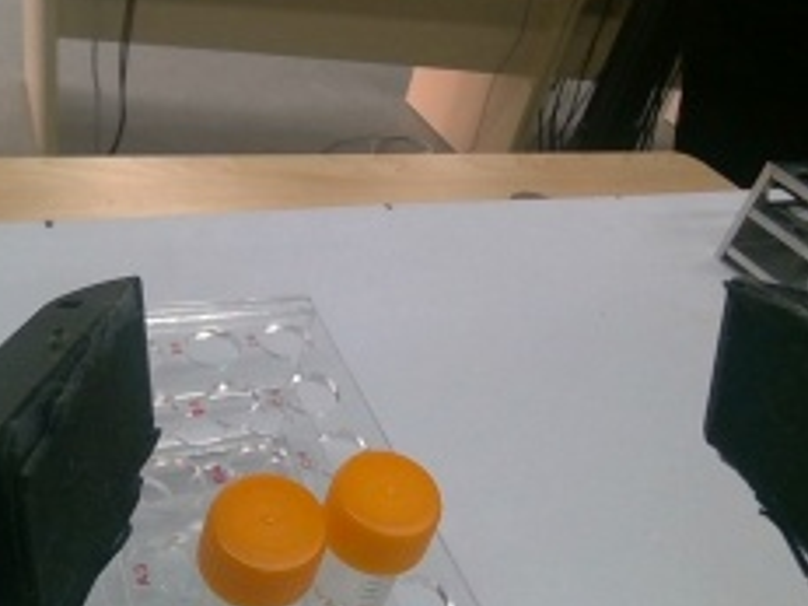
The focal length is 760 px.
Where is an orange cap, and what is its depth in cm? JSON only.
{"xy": [264, 537], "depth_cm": 12.5}
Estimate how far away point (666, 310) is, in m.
0.453
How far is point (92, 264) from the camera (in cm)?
36.5
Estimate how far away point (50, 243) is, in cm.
37.1
